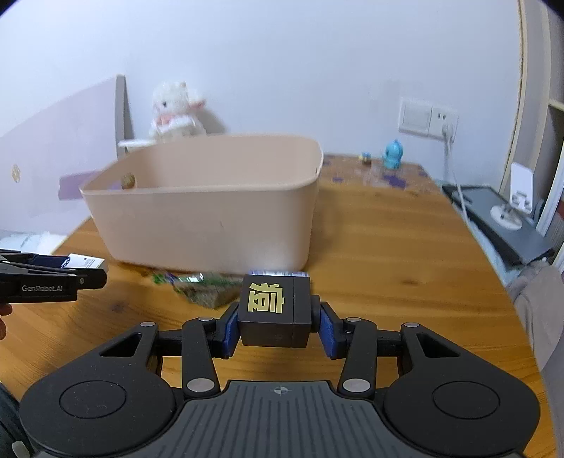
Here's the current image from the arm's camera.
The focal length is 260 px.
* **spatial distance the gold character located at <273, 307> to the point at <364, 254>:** 222 mm
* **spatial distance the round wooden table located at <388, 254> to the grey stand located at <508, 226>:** 398 mm
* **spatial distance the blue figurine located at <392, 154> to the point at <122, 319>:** 595 mm
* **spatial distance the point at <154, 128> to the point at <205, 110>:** 148 mm
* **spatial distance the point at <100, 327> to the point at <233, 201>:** 198 mm
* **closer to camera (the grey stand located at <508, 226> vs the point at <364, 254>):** The point at <364, 254>
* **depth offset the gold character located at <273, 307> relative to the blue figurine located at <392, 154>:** -435 mm
